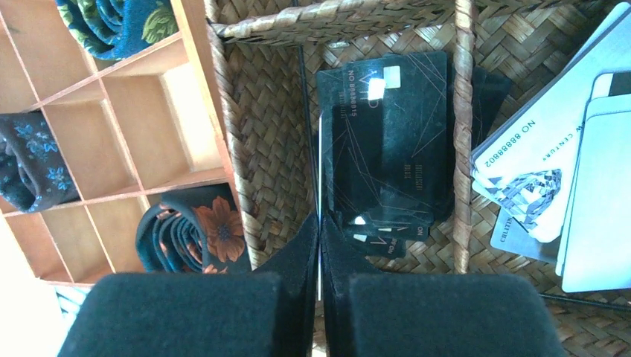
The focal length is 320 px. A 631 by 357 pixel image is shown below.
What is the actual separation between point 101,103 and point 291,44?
0.705ft

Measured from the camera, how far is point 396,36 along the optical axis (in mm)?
173

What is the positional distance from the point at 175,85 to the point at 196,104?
0.076 feet

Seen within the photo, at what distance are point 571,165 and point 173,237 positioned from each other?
0.236 m

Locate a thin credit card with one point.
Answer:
(320, 171)

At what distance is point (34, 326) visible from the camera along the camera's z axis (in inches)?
17.37

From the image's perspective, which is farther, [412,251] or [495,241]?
[412,251]

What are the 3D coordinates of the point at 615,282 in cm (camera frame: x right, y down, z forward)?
(12.5, 4.3, 13.5)

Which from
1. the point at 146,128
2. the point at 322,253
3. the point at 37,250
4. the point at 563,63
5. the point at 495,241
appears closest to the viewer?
the point at 322,253

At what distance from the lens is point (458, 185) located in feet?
0.354

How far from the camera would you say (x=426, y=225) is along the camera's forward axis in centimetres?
18.2

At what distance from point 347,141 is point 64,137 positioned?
24.3 cm

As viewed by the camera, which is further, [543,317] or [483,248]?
[483,248]

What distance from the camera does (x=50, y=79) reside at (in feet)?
0.855

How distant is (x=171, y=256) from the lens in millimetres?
231

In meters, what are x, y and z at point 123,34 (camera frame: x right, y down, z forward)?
(-0.113, -0.084, 0.180)

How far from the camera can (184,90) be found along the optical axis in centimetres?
24.8

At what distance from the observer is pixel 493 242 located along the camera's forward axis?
17.7cm
